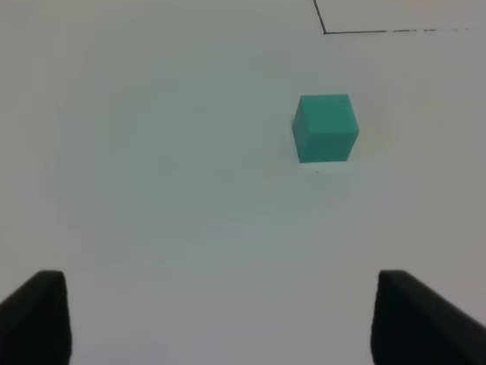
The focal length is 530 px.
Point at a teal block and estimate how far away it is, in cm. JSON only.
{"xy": [326, 128], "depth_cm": 40.9}
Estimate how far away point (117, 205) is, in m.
0.398
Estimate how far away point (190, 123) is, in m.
0.455
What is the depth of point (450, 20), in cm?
56.8
